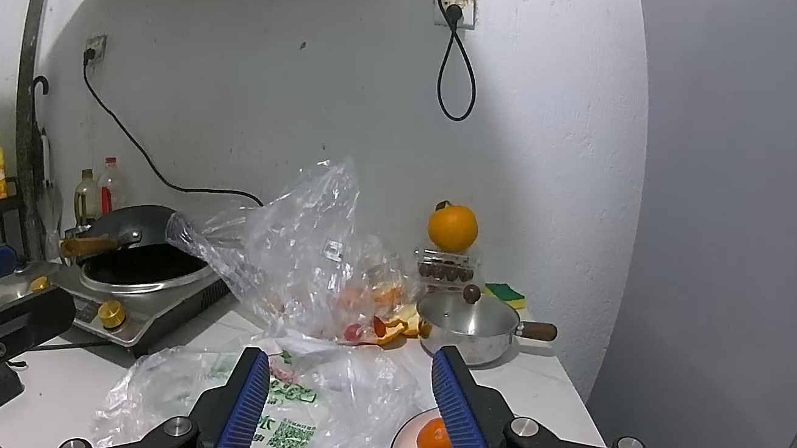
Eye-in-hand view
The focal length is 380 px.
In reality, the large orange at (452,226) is 0.095 m wide.
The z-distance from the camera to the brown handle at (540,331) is 0.525 m.
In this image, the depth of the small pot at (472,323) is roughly 0.588 m.
